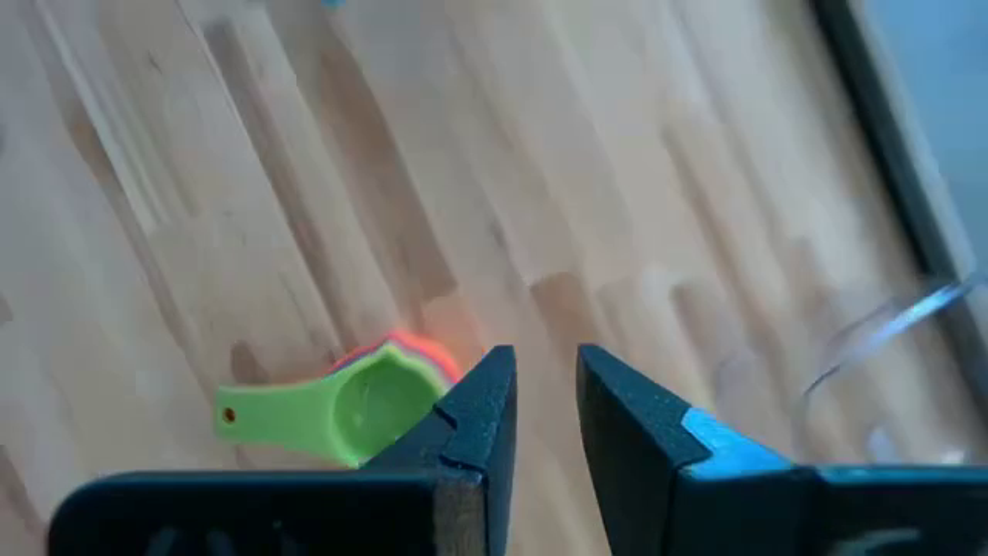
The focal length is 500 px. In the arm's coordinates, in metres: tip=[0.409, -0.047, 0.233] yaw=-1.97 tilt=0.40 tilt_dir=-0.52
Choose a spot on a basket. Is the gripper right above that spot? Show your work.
Basket: pixel (905, 315)
Going straight down, the gripper lands at: (500, 316)
Error right in the image ≈ 0.307 m
Error up in the image ≈ -0.001 m
Image right, in the arm's axes = (cos(yaw), sin(yaw)) = (cos(-1.97), sin(-1.97)) = (-0.389, -0.921)
Image up, in the arm's axes = (-sin(yaw), cos(yaw)) = (0.921, -0.389)
Move = error right * image right + error up * image up = 0.307 * (-0.389, -0.921) + (-0.001) * (0.921, -0.389) = (-0.120, -0.282) m
Goal = tip + move = (0.409, -0.047) + (-0.120, -0.282) = (0.289, -0.329) m
Distance to move = sqrt((-0.120)^2 + (-0.282)^2) = 0.306 m
Lined up (within 0.02 m)? 0.306 >= 0.02, so no
